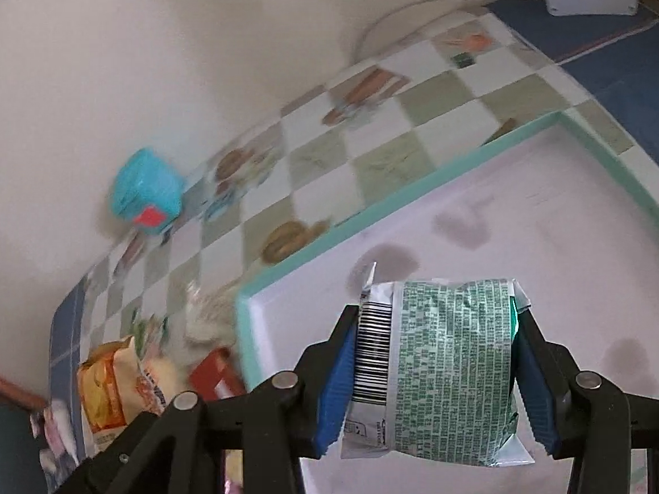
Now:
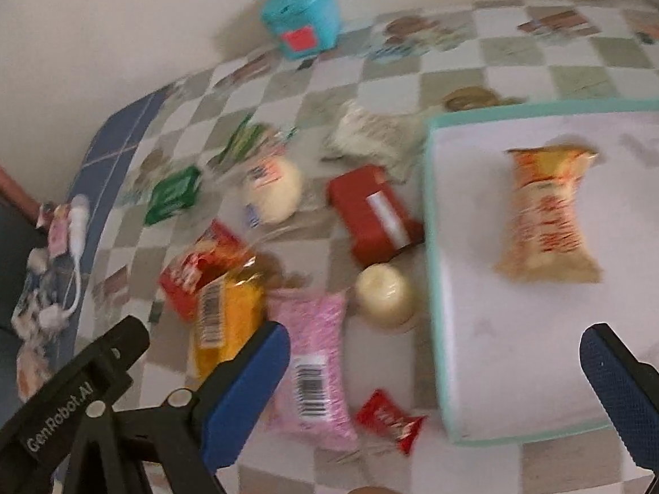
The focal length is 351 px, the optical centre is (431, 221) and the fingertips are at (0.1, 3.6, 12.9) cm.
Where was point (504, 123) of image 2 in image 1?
[301, 270]
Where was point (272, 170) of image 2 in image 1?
[151, 377]
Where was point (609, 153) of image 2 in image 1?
[422, 253]
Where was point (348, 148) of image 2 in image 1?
[196, 336]
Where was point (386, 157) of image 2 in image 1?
[225, 337]
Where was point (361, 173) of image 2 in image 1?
[206, 365]
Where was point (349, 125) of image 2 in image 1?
[193, 311]
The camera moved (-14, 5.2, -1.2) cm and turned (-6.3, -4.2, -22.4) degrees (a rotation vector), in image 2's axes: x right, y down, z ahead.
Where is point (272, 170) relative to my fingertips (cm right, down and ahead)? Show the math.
Match in image 1: (151, 377)
Lens distortion: too large to triangulate
Depth by eye ≈ 25.6 cm
Right of the camera ≈ -12.6 cm
Down from the camera ≈ -4.0 cm
From the fingertips = (right, down, depth) - fingertips = (-12.6, -4.0, 25.6) - (0.1, 3.6, 12.9) = (-12.7, -7.6, 12.7) cm
Between the fingers? no
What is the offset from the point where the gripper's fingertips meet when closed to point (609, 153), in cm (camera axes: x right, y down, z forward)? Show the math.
Match in image 1: (422, 253)
Lens distortion: too large to triangulate
Depth by eye ≈ 26.2 cm
Right of the camera ≈ 14.8 cm
Down from the camera ≈ -5.7 cm
From the fingertips = (right, down, depth) - fingertips = (14.8, -5.7, 26.2) - (0.1, 3.6, 12.9) = (14.7, -9.3, 13.3) cm
Between the fingers? no
